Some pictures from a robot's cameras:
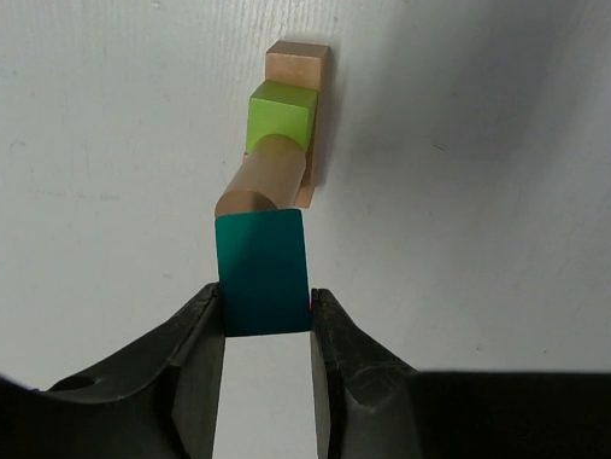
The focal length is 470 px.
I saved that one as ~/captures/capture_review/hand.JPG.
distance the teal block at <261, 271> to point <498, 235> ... 17 centimetres
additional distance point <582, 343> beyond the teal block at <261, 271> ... 15 centimetres
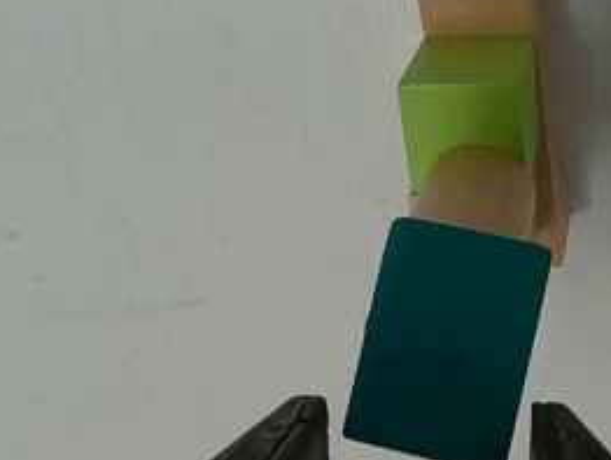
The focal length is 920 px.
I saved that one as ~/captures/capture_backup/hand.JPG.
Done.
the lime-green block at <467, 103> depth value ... 18 centimetres
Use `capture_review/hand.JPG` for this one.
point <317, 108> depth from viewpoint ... 22 centimetres
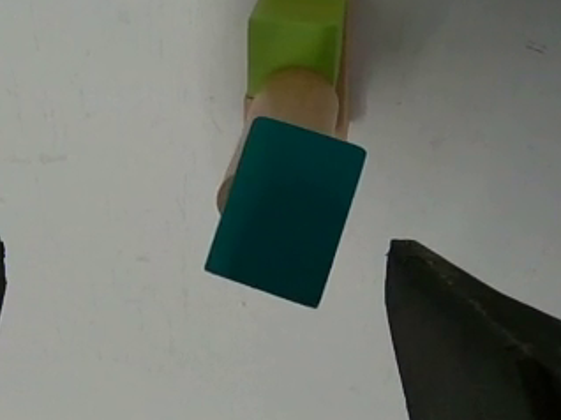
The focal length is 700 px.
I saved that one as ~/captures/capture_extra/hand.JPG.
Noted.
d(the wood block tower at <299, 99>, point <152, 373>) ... 24 centimetres
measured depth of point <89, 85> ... 27 centimetres
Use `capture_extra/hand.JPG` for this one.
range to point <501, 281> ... 30 centimetres
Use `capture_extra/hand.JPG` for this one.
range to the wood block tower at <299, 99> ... 18 centimetres
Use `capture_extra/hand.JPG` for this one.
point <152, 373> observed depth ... 38 centimetres
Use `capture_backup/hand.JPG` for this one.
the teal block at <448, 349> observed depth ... 14 centimetres
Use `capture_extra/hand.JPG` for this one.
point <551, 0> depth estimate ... 22 centimetres
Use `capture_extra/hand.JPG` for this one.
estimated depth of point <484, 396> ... 10 centimetres
